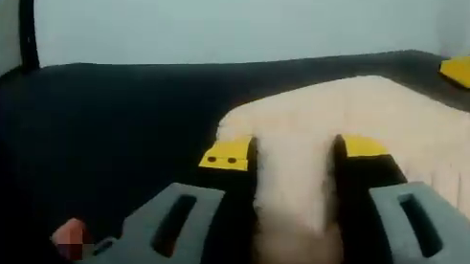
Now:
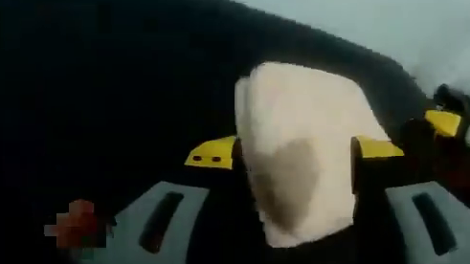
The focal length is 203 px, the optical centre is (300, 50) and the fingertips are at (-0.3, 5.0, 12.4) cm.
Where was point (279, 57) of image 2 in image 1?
[269, 93]
